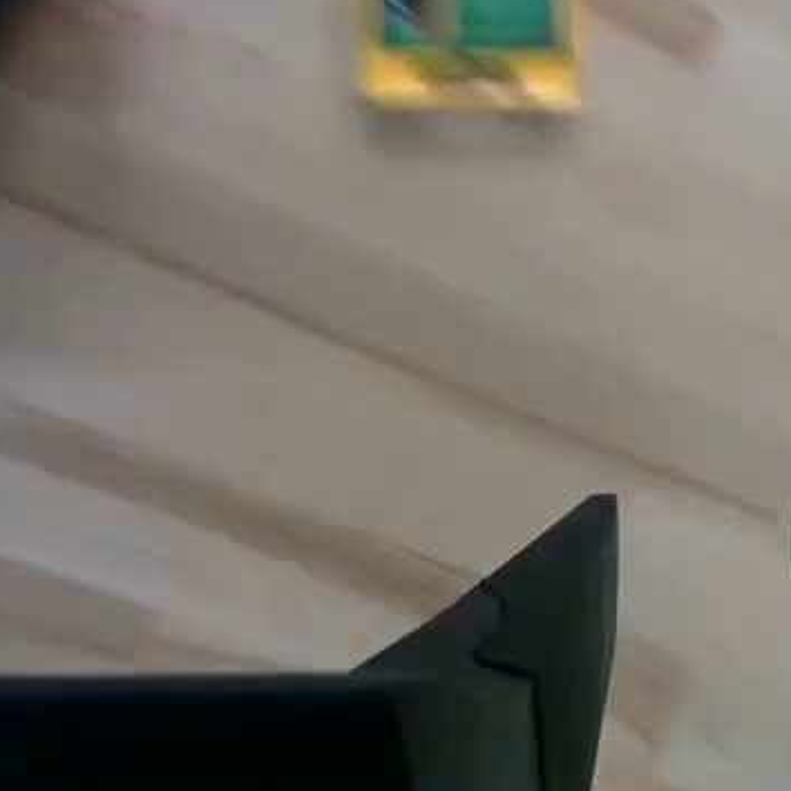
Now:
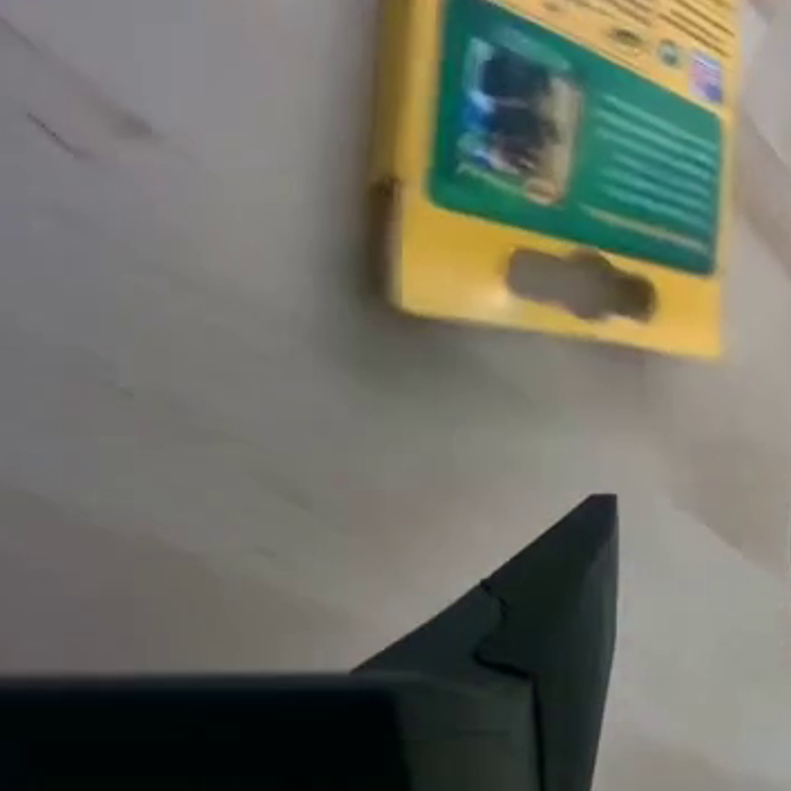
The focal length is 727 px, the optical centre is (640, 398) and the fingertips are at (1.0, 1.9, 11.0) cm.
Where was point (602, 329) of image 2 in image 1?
[491, 98]
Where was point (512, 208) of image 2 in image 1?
[416, 36]
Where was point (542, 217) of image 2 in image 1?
[434, 39]
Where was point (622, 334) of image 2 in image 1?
[505, 99]
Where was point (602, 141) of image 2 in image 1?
out of view
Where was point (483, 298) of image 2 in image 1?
[414, 92]
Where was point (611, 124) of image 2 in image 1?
out of view
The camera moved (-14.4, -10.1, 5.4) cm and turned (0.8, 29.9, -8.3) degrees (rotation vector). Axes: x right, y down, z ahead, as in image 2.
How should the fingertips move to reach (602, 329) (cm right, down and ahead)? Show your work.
Match in image 1: (491, 98)
Lens distortion: small
Corrected for the turn = (491, 98) rotated by (-0.8, -29.9, 8.3) degrees = (69, -28)
Disparity in x = 69 - 602 = -533 px
Pixels from centre = 69 - 640 = -571 px
Depth = (focal length * move right - pixels from centre * move ahead) / disparity = (727 * (-14.4) - (-571) * 5.4) / (-533) = (-10468.8 - (-3083.4)) / (-533) = -7385.4 / (-533) = 13.9 cm
Right of the camera = (x - centre x) * depth / focal length = (602 - 640) * 13.9 / 727 = -0.7 cm
Down from the camera = (y - centre y) * depth / focal length = (329 - 398) * 13.9 / 727 = -1.3 cm
From the fingertips = (right, down, depth) - fingertips = (-0.7, -1.3, 13.9) - (1.0, 1.9, 11.0) = (-1.7, -3.2, 2.9) cm
If I closed now, would that point be between the fingertips? no
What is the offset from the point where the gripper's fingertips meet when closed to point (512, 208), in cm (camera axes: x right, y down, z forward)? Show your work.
Match in image 1: (416, 36)
Lens distortion: small
Corrected for the turn = (416, 36) rotated by (-0.8, -29.9, 8.3) degrees = (-43, -153)
Disparity in x = -43 - 512 = -555 px
Pixels from centre = -43 - 640 = -683 px
Depth = (focal length * move right - pixels from centre * move ahead) / disparity = (727 * (-14.4) - (-683) * 5.4) / (-555) = (-10468.8 - (-3688.2)) / (-555) = -6780.6 / (-555) = 12.2 cm
Right of the camera = (x - centre x) * depth / focal length = (512 - 640) * 12.2 / 727 = -2.1 cm
Down from the camera = (y - centre y) * depth / focal length = (208 - 398) * 12.2 / 727 = -3.2 cm
From the fingertips = (right, down, depth) - fingertips = (-2.1, -3.2, 12.2) - (1.0, 1.9, 11.0) = (-3.1, -5.1, 1.2) cm
If I closed now, would that point be between the fingertips? no
